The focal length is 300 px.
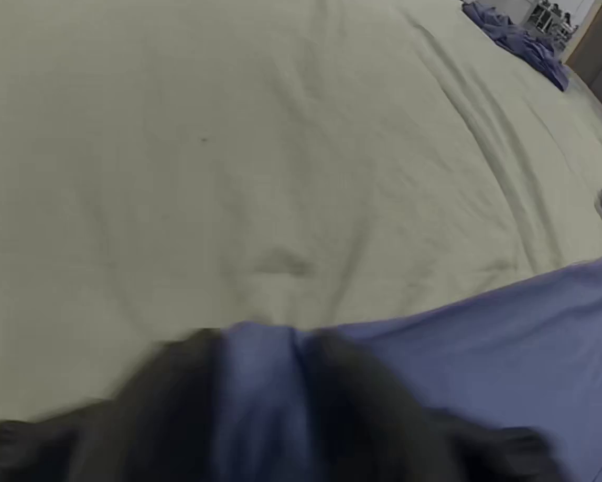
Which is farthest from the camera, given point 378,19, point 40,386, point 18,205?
point 378,19

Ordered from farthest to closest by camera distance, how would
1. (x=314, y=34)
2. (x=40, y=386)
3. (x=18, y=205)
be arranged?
(x=314, y=34), (x=18, y=205), (x=40, y=386)

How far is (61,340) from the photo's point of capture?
8.8cm

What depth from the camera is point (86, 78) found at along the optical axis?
14.4cm

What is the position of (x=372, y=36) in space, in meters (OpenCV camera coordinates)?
(0.080, -0.208, 0.256)

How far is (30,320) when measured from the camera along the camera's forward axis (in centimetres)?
8.6

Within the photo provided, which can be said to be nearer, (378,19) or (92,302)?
(92,302)

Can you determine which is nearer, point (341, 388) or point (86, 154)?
point (341, 388)

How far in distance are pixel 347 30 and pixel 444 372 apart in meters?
0.301

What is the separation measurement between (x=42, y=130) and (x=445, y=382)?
0.814ft

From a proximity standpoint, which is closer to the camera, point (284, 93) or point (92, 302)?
point (92, 302)

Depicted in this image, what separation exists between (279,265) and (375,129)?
0.115 m

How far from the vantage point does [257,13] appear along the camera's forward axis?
0.744ft

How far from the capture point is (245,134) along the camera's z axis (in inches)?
6.01

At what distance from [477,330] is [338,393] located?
3.61 inches

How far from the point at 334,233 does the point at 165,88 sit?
134 millimetres

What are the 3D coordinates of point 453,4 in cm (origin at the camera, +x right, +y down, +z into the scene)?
(38.7, -54.4, 50.1)

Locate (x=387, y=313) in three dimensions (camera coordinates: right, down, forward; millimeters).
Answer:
(39, 33, 129)

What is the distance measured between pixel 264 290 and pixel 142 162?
0.087 meters

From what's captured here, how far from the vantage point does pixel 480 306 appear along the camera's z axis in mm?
138

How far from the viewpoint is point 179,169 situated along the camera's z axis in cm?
13.3

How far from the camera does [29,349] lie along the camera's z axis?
0.081 metres

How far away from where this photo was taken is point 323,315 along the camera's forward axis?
0.122m
